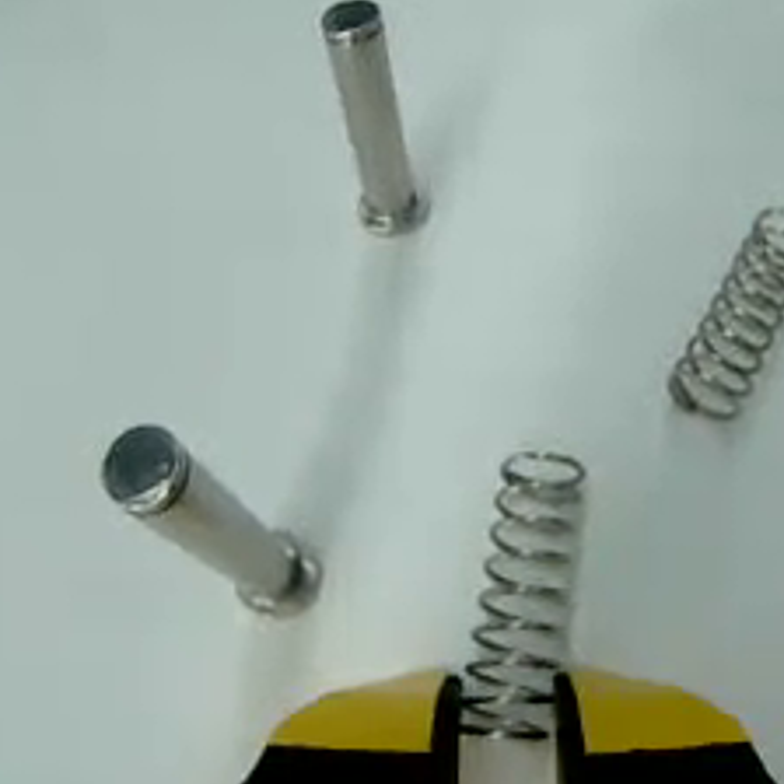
Would you mind estimating how wide the spring is? Answer in centimeters. 1.6 centimeters
